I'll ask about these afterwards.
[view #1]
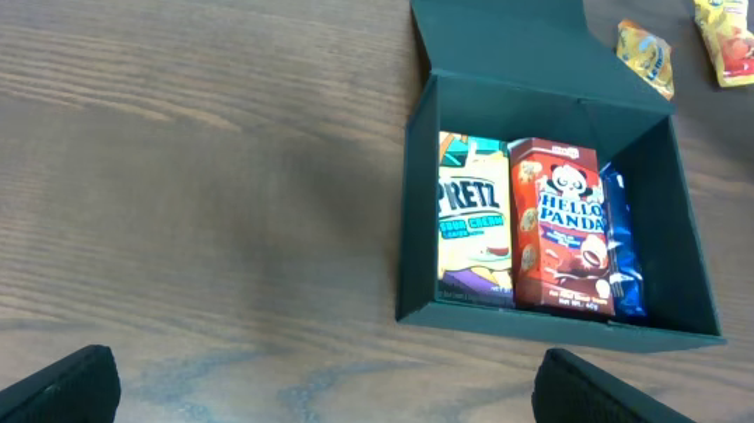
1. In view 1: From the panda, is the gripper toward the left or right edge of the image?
Left
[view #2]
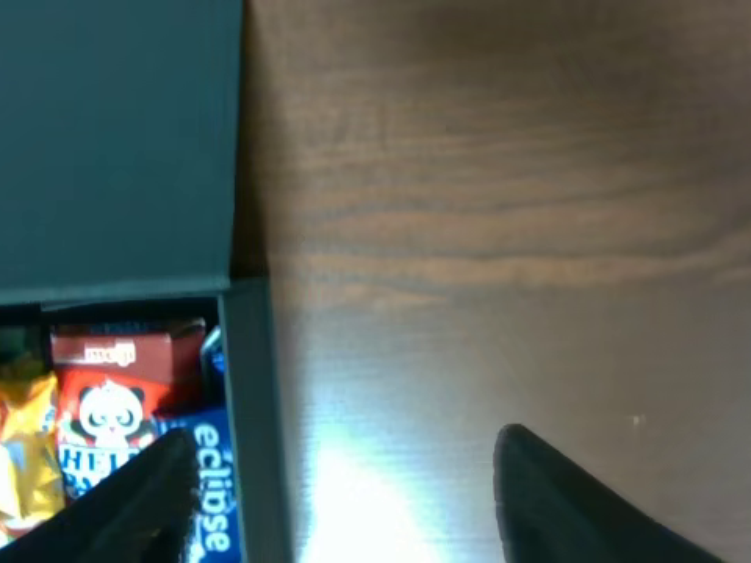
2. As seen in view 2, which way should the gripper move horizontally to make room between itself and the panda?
Right
